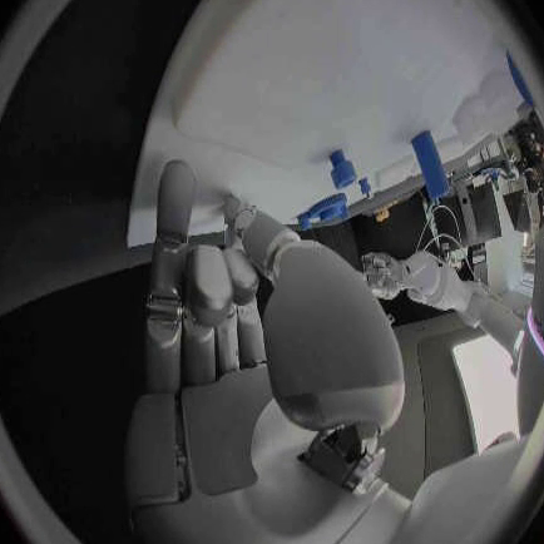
For this photo, is pixel (344, 197) or pixel (413, 271) closer to the camera?
=> Closer: pixel (344, 197)
Depth to pixel (305, 123), please.
=> Its depth is about 4.8 centimetres.
Now find how far pixel (221, 157) is from pixel (305, 123).
=> My estimate is 4.0 centimetres.
I'd like to know how much farther pixel (221, 157) is than pixel (197, 105) from where the camera is.
=> Roughly 4.0 centimetres.
Could you tell me how far apart pixel (119, 242) and pixel (344, 197) really are?
=> approx 25.5 centimetres
does pixel (129, 219) sit closer to the lens than pixel (119, 242) does
=> yes
